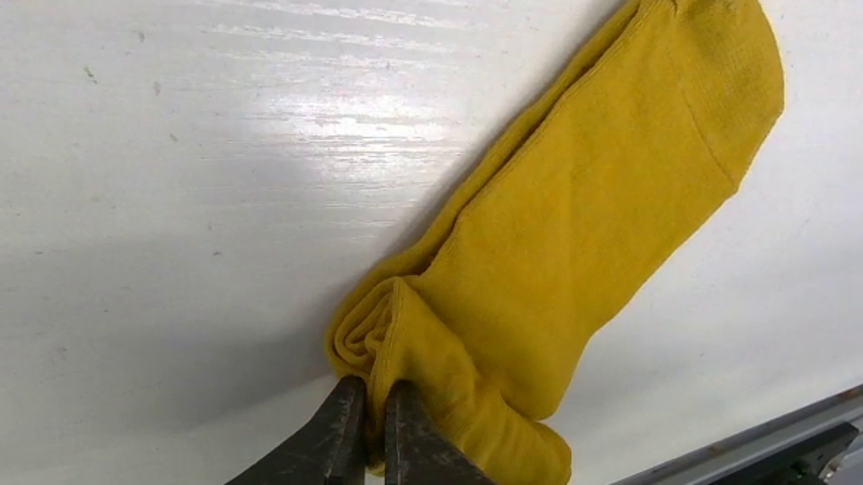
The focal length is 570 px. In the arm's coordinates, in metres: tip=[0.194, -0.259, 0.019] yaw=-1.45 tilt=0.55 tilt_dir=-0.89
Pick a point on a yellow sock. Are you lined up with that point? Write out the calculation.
Yellow sock: pixel (572, 246)
Spot straight below the gripper: (356, 359)
Offset right in the picture ≈ 0.064 m
Offset up in the picture ≈ 0.024 m
Picture right, in the arm's axes = (cos(yaw), sin(yaw)) = (cos(-1.45), sin(-1.45)) = (0.121, -0.993)
Picture up, in the arm's axes = (-sin(yaw), cos(yaw)) = (0.993, 0.121)
Move = offset right * picture right + offset up * picture up = 0.064 * (0.121, -0.993) + 0.024 * (0.993, 0.121) = (0.032, -0.061) m
Goal = tip + move = (0.194, -0.259) + (0.032, -0.061) = (0.226, -0.320) m
Distance to move = sqrt(0.032^2 + (-0.061)^2) = 0.069 m
Lined up (within 0.02 m)? 0.069 >= 0.02, so no
